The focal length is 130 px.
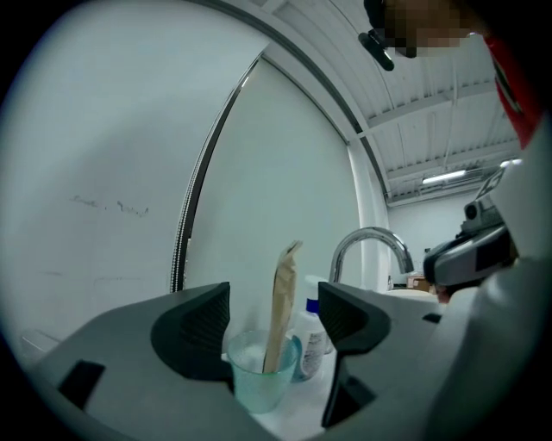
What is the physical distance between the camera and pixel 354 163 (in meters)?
1.493

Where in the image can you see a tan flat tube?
(282,297)

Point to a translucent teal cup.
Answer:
(256, 380)

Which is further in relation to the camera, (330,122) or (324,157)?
(330,122)

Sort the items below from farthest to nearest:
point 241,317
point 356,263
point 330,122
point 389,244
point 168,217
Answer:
1. point 330,122
2. point 356,263
3. point 241,317
4. point 168,217
5. point 389,244

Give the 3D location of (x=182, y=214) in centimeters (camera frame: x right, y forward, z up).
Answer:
(-21.4, 25.7, 1.3)

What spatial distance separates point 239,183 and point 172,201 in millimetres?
212

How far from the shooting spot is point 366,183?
53.78 inches

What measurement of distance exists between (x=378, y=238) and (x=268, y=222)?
0.337 meters

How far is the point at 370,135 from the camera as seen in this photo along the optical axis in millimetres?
1502

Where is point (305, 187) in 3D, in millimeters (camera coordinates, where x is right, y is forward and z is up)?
(149, 651, 169)

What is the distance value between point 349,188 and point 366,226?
0.479 metres

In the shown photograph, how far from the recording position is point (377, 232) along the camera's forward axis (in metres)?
0.191

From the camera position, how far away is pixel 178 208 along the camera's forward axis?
237 mm

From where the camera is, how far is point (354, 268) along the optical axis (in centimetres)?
107.8

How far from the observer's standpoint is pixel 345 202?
1.061 m

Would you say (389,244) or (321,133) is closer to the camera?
(389,244)

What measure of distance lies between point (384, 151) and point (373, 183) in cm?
67.2

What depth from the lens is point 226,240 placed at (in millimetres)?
348
